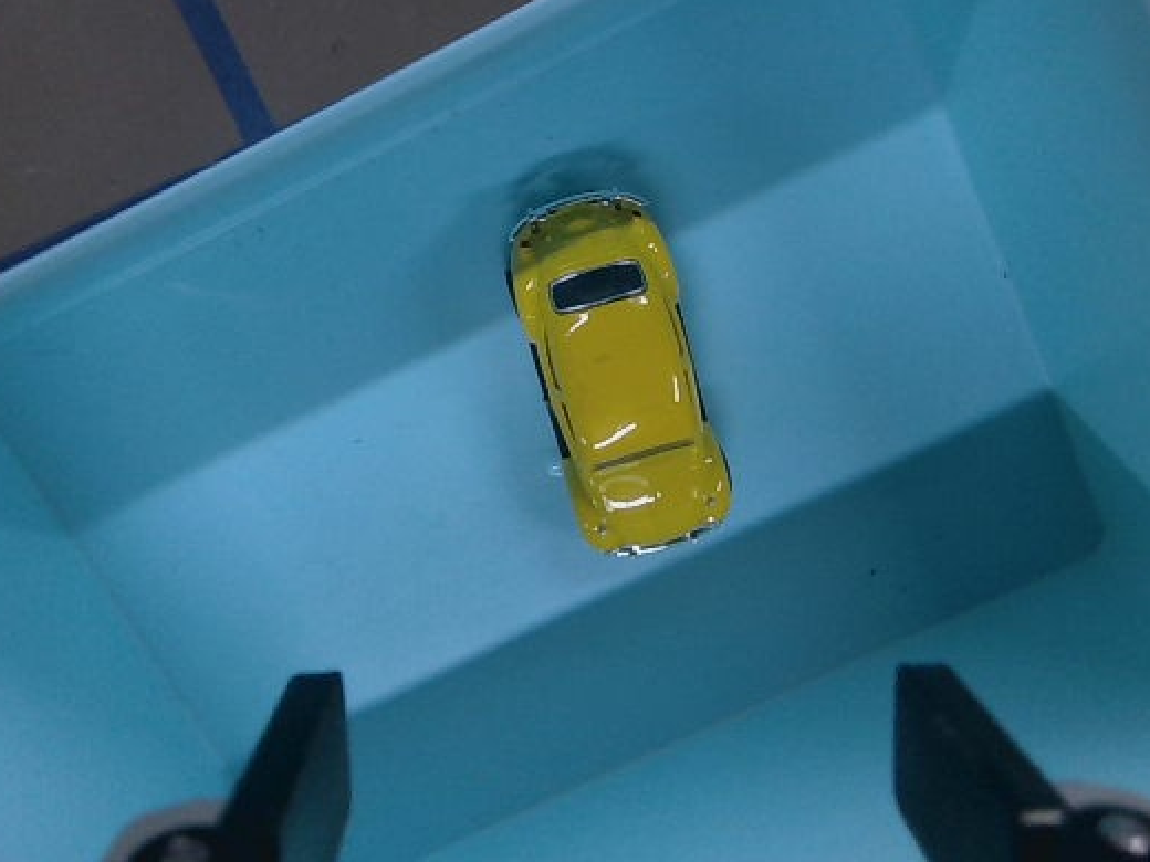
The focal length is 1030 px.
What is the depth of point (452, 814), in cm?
34.8
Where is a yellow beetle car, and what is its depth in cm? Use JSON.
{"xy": [591, 266], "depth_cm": 27.5}
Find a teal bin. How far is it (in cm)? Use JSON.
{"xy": [217, 451], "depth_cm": 31.5}
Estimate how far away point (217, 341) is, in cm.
30.6
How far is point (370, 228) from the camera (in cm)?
29.9
